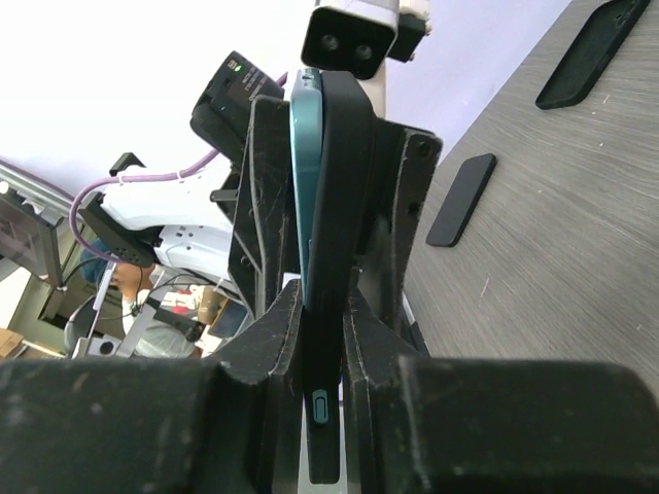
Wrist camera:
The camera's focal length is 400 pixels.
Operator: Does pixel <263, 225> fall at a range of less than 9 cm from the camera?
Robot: no
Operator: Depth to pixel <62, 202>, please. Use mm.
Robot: 754 mm
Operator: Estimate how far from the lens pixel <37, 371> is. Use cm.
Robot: 3.3 cm
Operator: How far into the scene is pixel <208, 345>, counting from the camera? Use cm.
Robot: 140.6 cm
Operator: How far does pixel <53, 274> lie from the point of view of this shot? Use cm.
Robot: 79.0 cm
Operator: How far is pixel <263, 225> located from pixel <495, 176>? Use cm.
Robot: 44.6 cm
